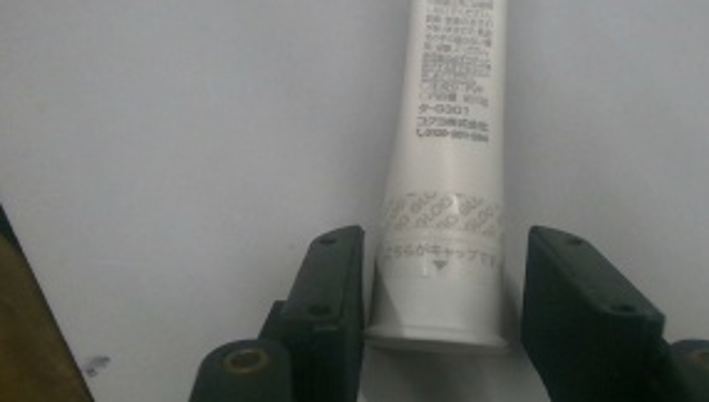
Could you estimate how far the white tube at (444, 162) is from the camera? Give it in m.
~0.097 meters

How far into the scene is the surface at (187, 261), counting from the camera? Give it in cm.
~11.7 centimeters

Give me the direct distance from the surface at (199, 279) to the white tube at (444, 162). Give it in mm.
~58 millimeters

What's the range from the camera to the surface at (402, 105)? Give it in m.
~0.105 meters

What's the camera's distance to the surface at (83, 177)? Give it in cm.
~12.4 centimeters

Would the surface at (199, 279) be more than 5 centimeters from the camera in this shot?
Yep

